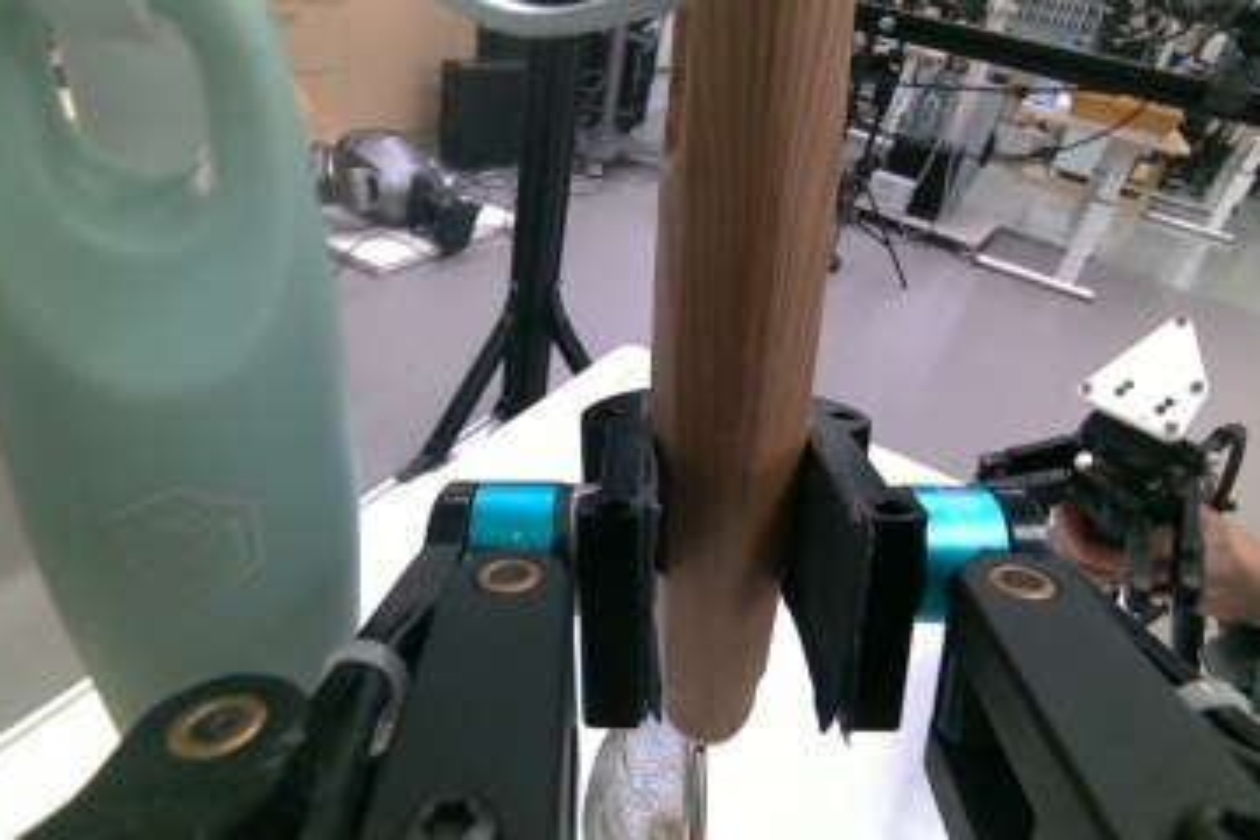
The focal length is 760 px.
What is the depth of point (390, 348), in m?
2.018
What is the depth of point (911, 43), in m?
1.119
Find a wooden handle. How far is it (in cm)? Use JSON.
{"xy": [750, 176], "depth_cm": 7.7}
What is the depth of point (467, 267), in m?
2.503
